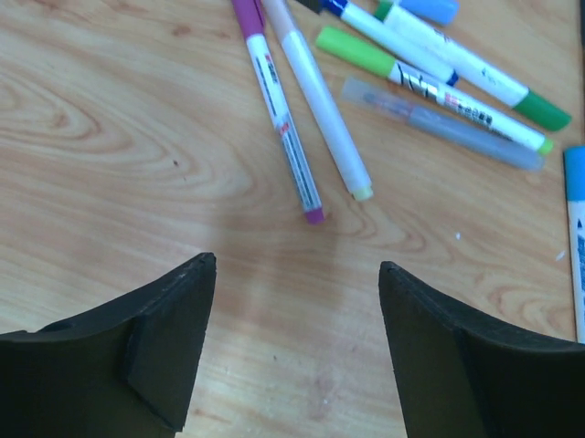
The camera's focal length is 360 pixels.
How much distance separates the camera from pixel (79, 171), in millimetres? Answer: 184 mm
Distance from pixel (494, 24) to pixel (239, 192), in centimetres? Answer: 17.2 cm
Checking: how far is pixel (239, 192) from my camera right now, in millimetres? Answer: 191 mm
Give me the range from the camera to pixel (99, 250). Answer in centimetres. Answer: 18.6 cm
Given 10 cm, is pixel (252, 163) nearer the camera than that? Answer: No
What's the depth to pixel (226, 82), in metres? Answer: 0.188 m
